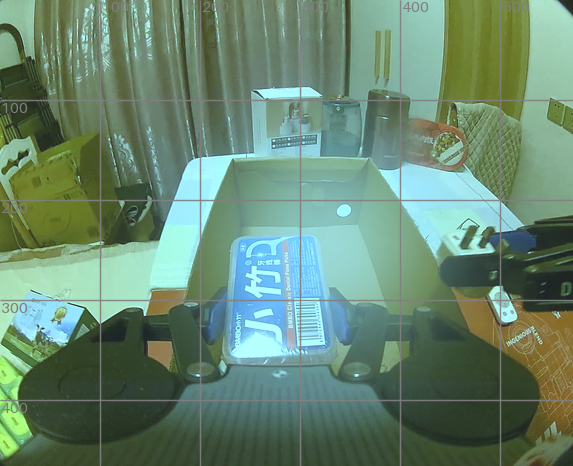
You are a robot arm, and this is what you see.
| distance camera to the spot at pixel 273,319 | 0.114 metres |
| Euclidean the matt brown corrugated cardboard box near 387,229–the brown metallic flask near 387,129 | 0.371 metres |
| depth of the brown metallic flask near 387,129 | 0.581 metres |
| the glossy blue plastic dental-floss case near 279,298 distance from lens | 0.124 metres |
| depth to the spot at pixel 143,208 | 1.394 metres |
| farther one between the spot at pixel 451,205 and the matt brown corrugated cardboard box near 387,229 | the spot at pixel 451,205 |
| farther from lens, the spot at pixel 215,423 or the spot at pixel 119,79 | the spot at pixel 119,79 |
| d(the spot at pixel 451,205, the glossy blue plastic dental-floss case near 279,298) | 0.548 metres |
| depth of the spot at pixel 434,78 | 0.649 metres |
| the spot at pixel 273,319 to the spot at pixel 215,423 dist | 0.072 metres |
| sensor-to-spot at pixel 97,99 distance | 1.164 metres |
